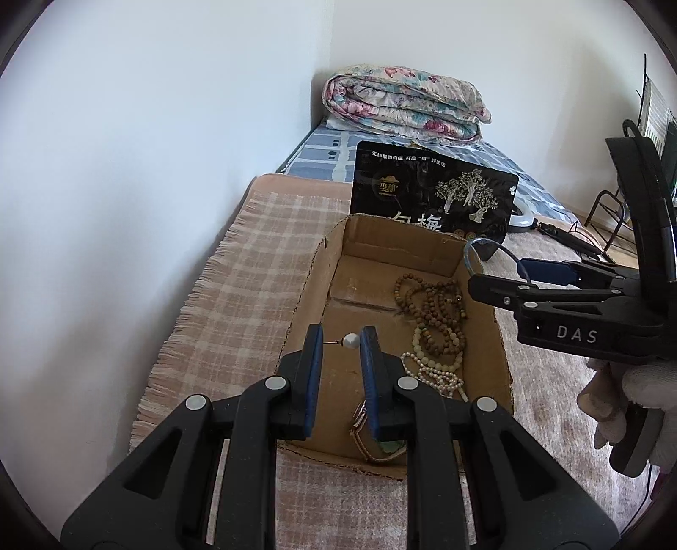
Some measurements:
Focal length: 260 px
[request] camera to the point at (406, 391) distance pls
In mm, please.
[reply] About 74 mm.
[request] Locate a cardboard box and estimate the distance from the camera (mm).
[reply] (311, 279), 233 mm
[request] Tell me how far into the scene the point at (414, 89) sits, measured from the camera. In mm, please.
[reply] The camera is 843 mm from the point at (414, 89).
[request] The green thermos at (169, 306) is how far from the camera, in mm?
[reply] This photo doesn't show any green thermos.
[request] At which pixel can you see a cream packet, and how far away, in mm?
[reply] I can't find the cream packet in this picture.
